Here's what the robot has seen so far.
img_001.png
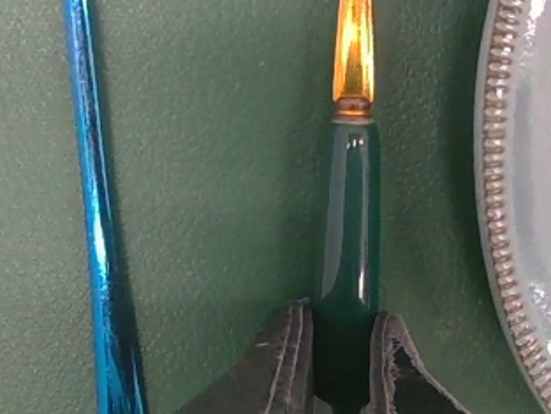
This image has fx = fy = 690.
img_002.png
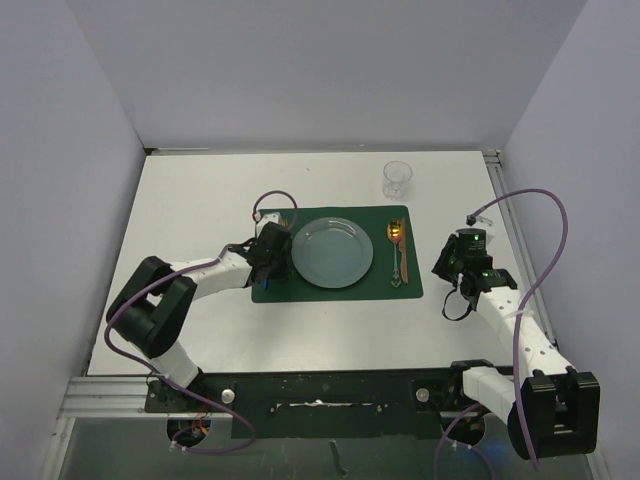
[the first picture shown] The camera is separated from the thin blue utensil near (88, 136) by 13.9 cm.
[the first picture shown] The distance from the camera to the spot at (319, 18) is 14.1 cm.
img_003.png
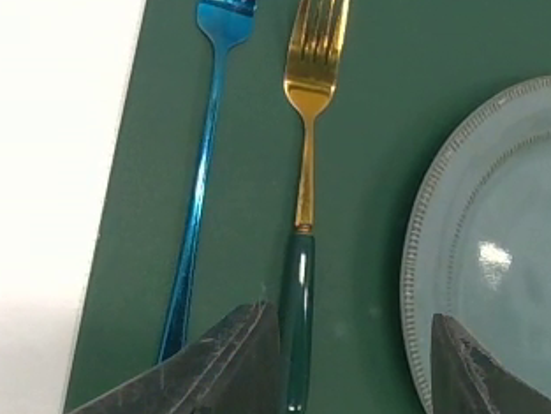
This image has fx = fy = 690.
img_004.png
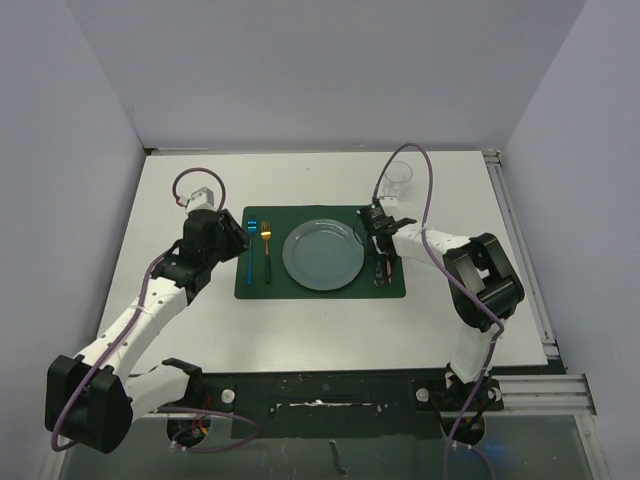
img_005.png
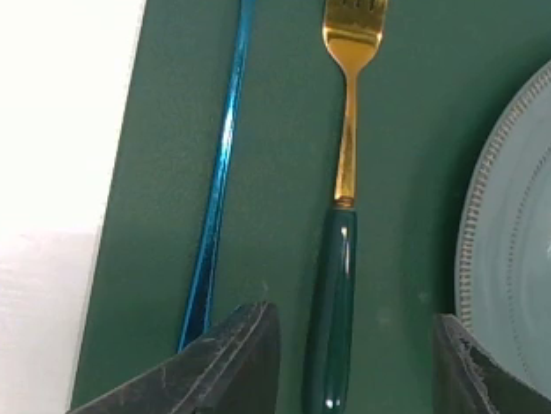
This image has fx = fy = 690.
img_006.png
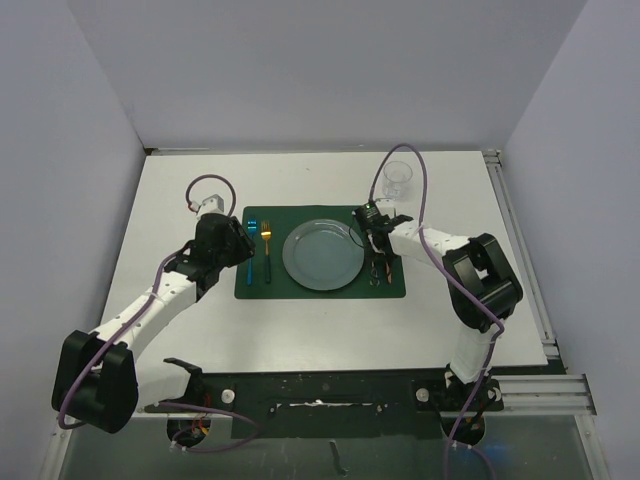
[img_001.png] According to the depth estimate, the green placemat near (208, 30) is 14.0 cm from the camera.
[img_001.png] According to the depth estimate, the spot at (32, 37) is 13.9 cm from the camera.
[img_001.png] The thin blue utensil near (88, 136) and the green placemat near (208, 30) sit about 3.1 cm from each other.
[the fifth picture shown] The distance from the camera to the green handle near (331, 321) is 25.3 cm.
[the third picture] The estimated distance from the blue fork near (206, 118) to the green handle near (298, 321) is 9.3 cm.
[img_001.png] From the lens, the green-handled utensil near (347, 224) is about 13.2 cm away.
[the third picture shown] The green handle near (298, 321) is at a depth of 29.4 cm.
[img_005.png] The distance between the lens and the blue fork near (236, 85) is 24.8 cm.
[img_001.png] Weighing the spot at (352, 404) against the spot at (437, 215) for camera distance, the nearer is the spot at (352, 404).
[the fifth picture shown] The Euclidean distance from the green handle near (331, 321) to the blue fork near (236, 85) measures 9.1 cm.
